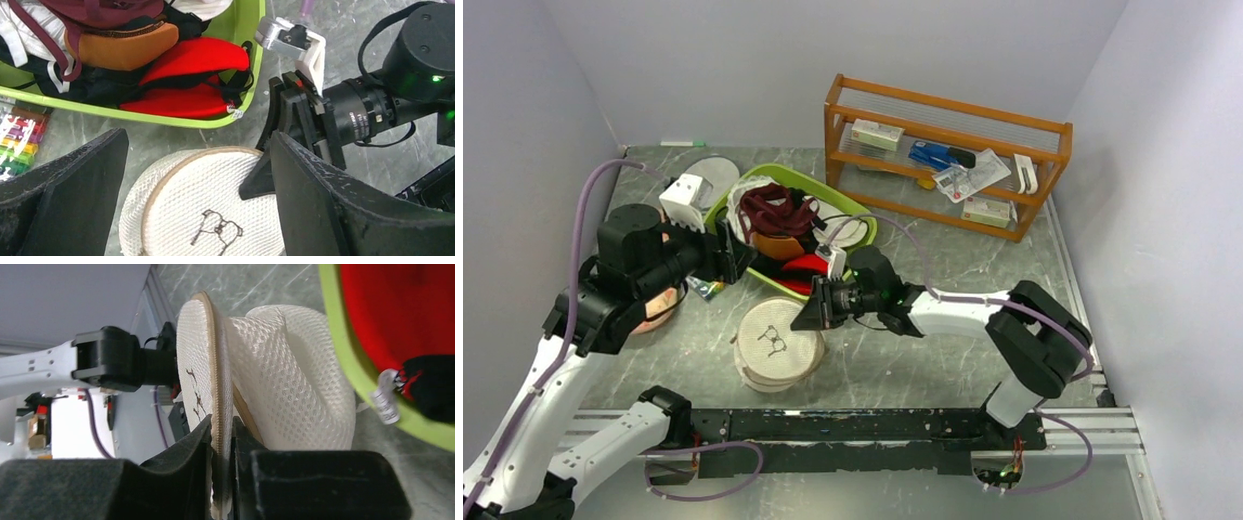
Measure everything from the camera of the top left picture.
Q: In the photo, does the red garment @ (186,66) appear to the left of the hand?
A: yes
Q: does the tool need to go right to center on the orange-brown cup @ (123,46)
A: no
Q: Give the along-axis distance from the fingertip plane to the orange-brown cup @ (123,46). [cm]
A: about 16.5 centimeters
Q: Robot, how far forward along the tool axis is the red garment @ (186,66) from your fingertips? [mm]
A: about 180 millimeters
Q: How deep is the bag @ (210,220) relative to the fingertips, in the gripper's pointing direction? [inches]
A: about 1.6 inches
